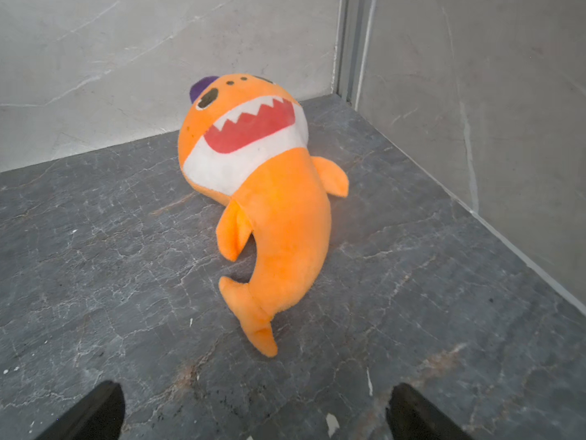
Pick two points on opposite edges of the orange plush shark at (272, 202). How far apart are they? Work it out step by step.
Actual span: about 18.4 cm
Opposite edges: (231, 74), (303, 295)
Span in pixels = sqrt((303 - 231)^2 + (295 - 74)^2) = 232 px
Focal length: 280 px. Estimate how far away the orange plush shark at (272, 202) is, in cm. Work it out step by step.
Depth = focal length * actual span / span in pixels = 280 * 18.4 / 232 = 22.2 cm
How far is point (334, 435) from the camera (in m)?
0.157
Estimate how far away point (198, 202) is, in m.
0.300
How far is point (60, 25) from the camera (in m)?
0.331
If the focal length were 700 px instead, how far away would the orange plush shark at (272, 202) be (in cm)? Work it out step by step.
Depth = focal length * actual span / span in pixels = 700 * 18.4 / 232 = 55.5 cm
